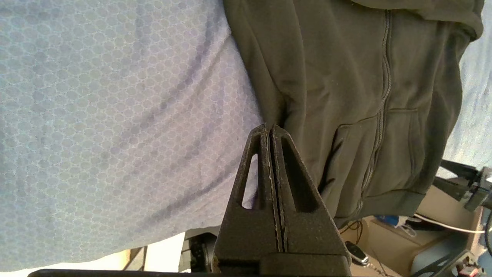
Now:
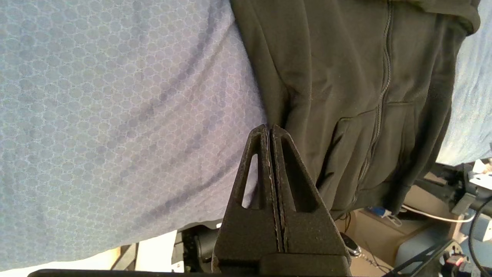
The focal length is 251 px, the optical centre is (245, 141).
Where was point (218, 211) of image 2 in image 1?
[220, 216]
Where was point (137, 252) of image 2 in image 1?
[144, 259]
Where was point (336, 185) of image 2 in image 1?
[338, 191]
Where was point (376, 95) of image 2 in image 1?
[376, 101]
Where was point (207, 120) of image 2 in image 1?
[206, 127]
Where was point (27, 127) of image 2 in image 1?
[38, 134]
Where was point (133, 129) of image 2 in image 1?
[135, 135]
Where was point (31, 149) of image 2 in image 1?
[41, 154]
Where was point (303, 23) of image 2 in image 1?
[297, 34]
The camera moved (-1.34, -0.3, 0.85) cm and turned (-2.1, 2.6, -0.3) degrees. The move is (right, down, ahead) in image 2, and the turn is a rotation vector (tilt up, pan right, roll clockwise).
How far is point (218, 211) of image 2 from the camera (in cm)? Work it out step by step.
Match in image 1: (220, 216)
Lens distortion: small
With the camera's turn undone = (220, 216) rotated by (2.1, -2.6, 0.3) degrees = (208, 206)
Disparity in x = 208 − 218 = -10 px
Pixels from centre = 208 − 245 = -37 px
Depth = (focal length × move right − pixels from centre × move ahead) ÷ disparity = (251 × (-1.34) − (-37) × 0.85) ÷ (-10) = (-336.34 − (-31.45)) ÷ (-10) = -304.89 ÷ (-10) = 30.5 cm
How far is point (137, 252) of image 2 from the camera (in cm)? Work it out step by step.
Match in image 1: (144, 259)
Lens distortion: small
With the camera's turn undone = (144, 259) rotated by (2.1, -2.6, 0.3) degrees = (132, 250)
Disparity in x = 132 − 137 = -5 px, too small to triangulate
Estimated depth ≈ 61.3 cm
